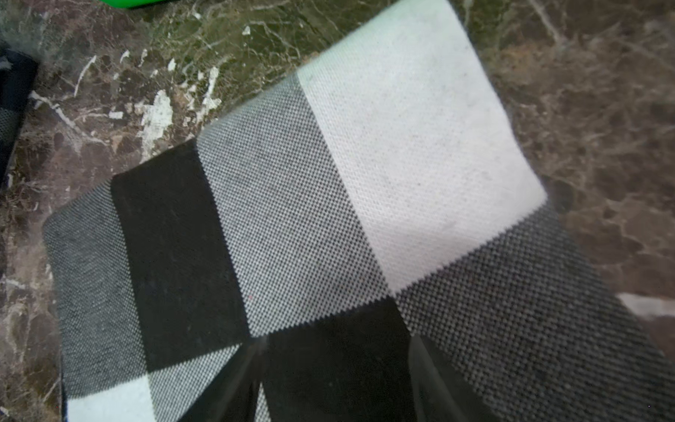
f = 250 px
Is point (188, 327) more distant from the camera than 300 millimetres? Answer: No
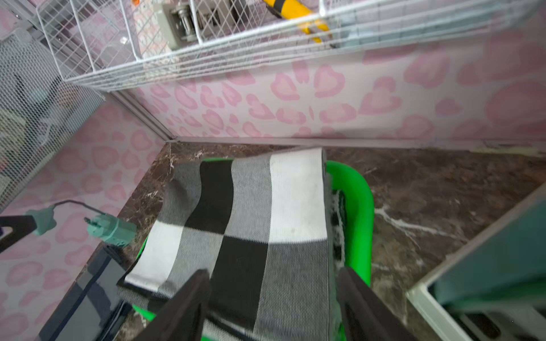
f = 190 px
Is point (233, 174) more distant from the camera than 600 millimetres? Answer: No
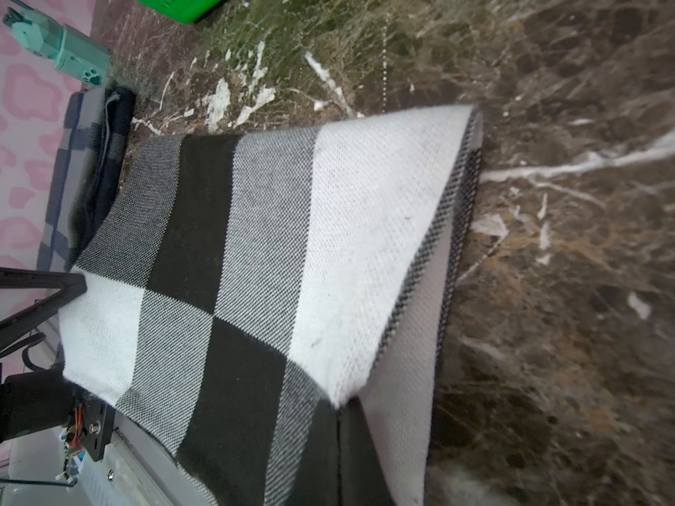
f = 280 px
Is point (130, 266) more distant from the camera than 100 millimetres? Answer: Yes
